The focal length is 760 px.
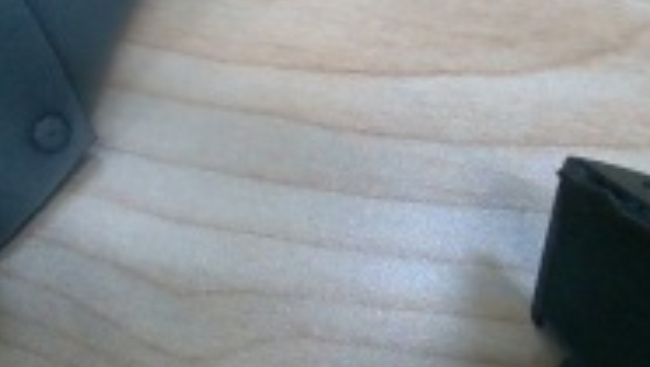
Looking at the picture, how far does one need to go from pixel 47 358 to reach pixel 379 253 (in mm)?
53

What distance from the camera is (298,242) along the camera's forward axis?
0.393ft

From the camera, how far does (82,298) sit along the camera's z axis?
11.1 cm

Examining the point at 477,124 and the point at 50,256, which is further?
the point at 477,124

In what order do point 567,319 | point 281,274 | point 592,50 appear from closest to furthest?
1. point 567,319
2. point 281,274
3. point 592,50

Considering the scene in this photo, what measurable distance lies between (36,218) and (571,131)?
0.289ft

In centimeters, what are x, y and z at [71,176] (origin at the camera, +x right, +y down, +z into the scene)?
(-4.1, -0.1, 11.8)

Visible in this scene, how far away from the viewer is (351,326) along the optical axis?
117 mm

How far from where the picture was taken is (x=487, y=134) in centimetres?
13.2

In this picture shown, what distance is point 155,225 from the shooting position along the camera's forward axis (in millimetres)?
117

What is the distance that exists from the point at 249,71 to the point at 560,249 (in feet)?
0.189

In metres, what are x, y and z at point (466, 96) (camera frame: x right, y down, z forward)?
(0.023, -0.015, 0.134)

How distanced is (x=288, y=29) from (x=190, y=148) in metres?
0.028

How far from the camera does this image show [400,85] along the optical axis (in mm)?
133

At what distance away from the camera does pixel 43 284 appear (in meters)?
0.111

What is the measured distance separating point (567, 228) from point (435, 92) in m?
0.044

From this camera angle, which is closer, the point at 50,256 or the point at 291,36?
the point at 50,256

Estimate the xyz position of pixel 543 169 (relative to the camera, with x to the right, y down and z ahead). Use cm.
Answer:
(3.4, -0.2, 13.1)

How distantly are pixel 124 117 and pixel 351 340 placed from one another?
0.051 m

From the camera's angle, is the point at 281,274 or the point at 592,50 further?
the point at 592,50

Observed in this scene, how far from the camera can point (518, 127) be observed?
0.437 feet

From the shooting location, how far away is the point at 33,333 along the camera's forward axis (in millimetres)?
108

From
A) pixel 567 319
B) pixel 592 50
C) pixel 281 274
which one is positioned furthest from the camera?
pixel 592 50
